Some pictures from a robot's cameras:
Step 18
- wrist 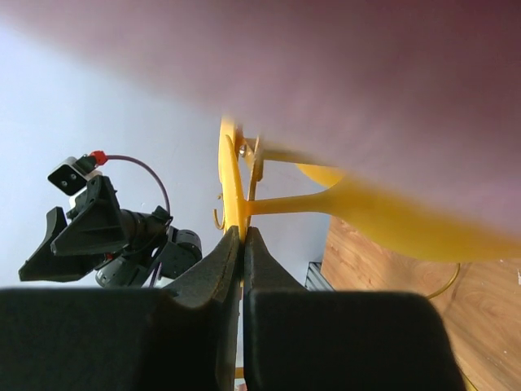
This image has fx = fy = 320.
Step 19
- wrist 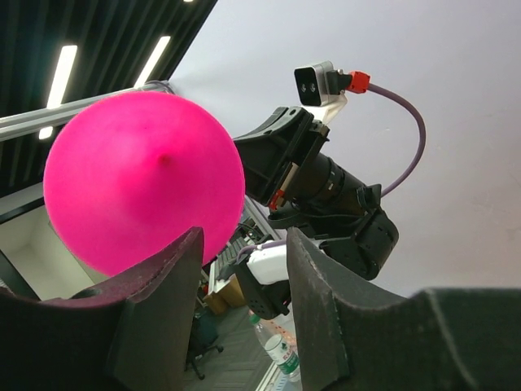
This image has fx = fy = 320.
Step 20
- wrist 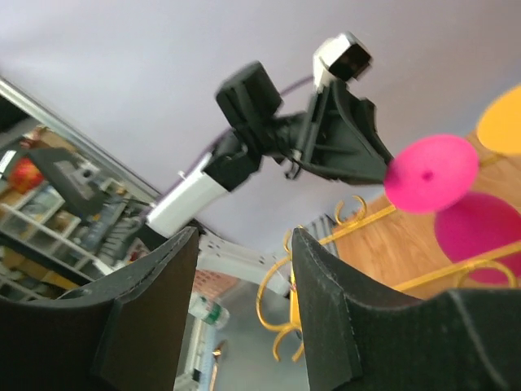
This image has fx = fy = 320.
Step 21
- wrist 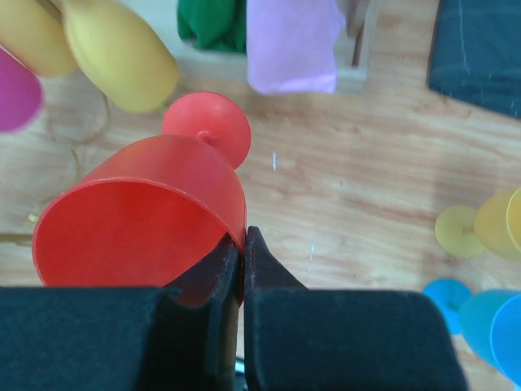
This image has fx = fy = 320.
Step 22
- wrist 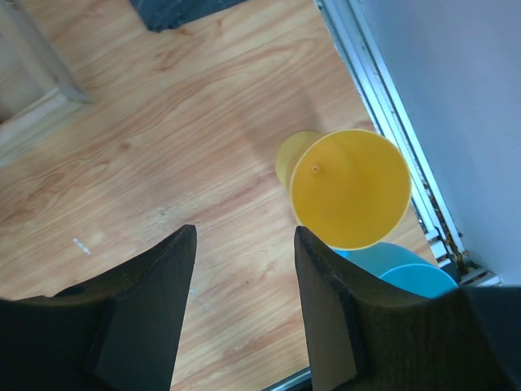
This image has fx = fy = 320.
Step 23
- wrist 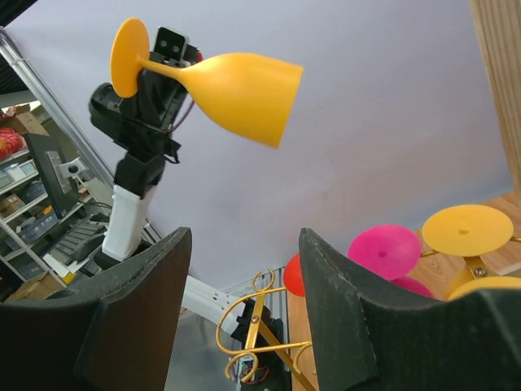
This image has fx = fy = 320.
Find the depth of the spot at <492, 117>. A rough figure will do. 778 mm
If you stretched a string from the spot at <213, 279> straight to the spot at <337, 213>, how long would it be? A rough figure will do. 449 mm
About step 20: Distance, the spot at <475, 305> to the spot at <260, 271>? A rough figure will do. 598 mm
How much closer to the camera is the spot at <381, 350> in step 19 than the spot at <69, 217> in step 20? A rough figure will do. 3740 mm
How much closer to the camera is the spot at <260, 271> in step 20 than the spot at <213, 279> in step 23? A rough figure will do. 419 mm
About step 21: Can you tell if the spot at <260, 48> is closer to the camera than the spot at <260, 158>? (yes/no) yes
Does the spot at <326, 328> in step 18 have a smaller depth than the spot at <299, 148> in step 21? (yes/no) yes
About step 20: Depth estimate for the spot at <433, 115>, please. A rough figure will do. 772 mm
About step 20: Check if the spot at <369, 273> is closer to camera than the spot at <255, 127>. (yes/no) no
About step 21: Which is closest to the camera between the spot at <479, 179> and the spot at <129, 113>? the spot at <479, 179>
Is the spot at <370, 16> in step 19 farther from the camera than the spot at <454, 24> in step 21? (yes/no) yes
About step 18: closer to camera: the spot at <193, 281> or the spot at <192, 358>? the spot at <192, 358>
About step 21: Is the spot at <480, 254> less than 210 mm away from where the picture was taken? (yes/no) no
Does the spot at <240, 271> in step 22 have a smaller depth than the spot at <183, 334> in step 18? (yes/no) no
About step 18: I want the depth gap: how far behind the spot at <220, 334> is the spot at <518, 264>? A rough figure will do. 293 mm
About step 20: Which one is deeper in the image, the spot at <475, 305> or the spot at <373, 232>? the spot at <373, 232>
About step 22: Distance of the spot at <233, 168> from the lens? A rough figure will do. 371 mm
